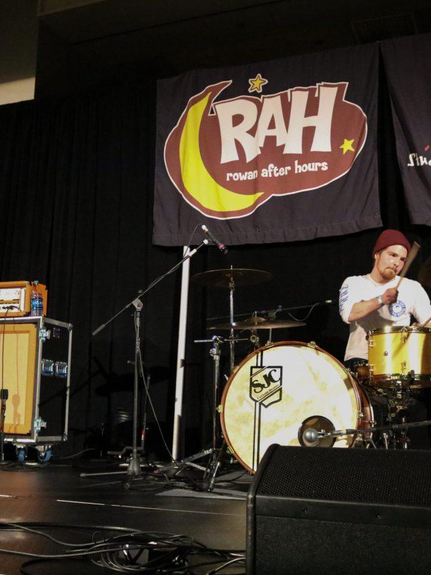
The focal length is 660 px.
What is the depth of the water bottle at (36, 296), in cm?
538.7
